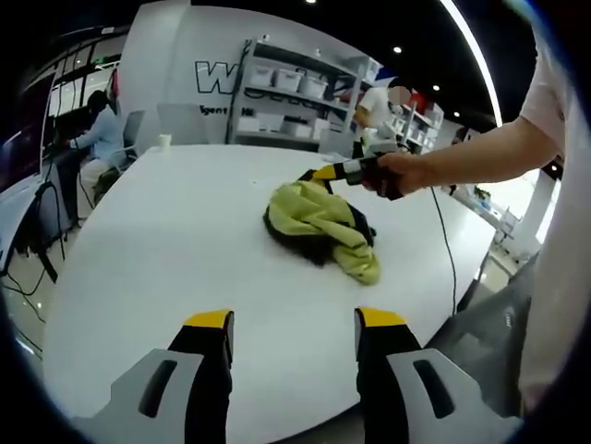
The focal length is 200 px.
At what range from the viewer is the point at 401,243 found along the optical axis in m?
0.474

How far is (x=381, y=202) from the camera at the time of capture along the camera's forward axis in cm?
72.3

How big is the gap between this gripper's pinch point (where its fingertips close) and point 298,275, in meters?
0.189

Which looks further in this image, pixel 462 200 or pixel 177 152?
pixel 462 200

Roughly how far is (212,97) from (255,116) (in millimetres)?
683

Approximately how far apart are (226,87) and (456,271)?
287.7 centimetres

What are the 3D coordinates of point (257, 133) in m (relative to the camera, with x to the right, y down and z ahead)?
(-0.475, -0.989, 2.026)

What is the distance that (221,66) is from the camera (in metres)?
1.812

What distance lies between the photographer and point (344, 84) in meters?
2.641

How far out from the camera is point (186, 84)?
172.4 centimetres

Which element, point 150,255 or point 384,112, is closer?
point 150,255

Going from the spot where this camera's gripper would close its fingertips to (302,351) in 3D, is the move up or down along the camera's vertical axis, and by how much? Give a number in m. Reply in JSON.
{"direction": "down", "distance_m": 0.105}

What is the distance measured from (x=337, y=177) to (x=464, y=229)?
872 mm

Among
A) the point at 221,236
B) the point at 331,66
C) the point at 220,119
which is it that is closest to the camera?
the point at 221,236

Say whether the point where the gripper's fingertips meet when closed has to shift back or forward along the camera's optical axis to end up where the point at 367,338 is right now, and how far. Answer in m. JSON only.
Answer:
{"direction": "back", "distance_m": 0.046}

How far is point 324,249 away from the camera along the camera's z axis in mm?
377

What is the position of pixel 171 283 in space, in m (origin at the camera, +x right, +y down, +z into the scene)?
(-0.184, 0.089, 0.227)

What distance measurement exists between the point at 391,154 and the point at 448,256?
0.394 meters

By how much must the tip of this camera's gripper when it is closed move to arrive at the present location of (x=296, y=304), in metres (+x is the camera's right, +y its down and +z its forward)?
(-0.001, 0.067, 0.135)

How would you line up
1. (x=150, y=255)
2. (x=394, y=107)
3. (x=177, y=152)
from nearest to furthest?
(x=150, y=255) < (x=177, y=152) < (x=394, y=107)

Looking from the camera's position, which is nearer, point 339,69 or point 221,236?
point 221,236

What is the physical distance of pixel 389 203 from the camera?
0.738m

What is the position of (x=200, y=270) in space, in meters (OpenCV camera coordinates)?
(-0.150, 0.075, 0.266)

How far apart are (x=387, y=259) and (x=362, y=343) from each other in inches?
14.11

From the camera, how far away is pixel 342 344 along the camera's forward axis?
21.3 centimetres

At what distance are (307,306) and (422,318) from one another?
0.694 ft

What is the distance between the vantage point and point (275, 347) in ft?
0.642
